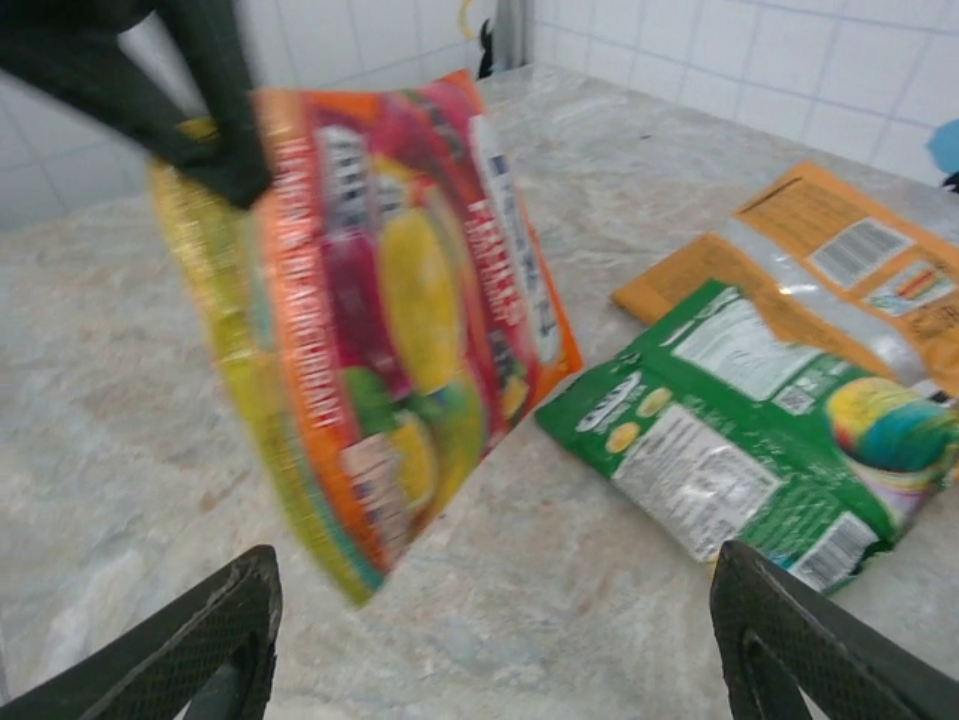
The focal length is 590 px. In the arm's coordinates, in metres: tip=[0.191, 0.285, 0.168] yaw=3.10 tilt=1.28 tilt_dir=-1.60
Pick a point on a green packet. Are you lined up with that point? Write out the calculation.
Green packet: at (749, 435)
Going straight down, the gripper lands: below the image
Error right in the image ≈ 0.110 m
Error up in the image ≈ 0.124 m
Image right, in the arm's axes = (cos(yaw), sin(yaw)) = (cos(3.10), sin(3.10)) = (-0.999, 0.042)
Image up, in the arm's axes = (-sin(yaw), cos(yaw)) = (-0.042, -0.999)
Move = error right · image right + error up · image up = 0.110 · (-0.999, 0.042) + 0.124 · (-0.042, -0.999) = (-0.115, -0.119) m
New position = tip + move = (0.191, 0.285) + (-0.115, -0.119) = (0.076, 0.166) m
Length of the move = √((-0.115)² + (-0.119)²) = 0.165 m
Lined up (within 0.02 m)? 0.165 ≥ 0.02, so no
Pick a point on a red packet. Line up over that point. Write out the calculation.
Red packet: at (390, 314)
Going straight down, the gripper lands: below the image
Error right in the image ≈ -0.028 m
Error up in the image ≈ 0.076 m
Image right, in the arm's axes = (cos(yaw), sin(yaw)) = (cos(3.10), sin(3.10)) = (-0.999, 0.042)
Image up, in the arm's axes = (-sin(yaw), cos(yaw)) = (-0.042, -0.999)
Move = error right · image right + error up · image up = -0.028 · (-0.999, 0.042) + 0.076 · (-0.042, -0.999) = (0.025, -0.077) m
New position = tip + move = (0.191, 0.285) + (0.025, -0.077) = (0.216, 0.208) m
Length of the move = √(0.025² + (-0.077)²) = 0.081 m
Lined up before moving (within 0.02 m)? 0.081 ≥ 0.02, so no
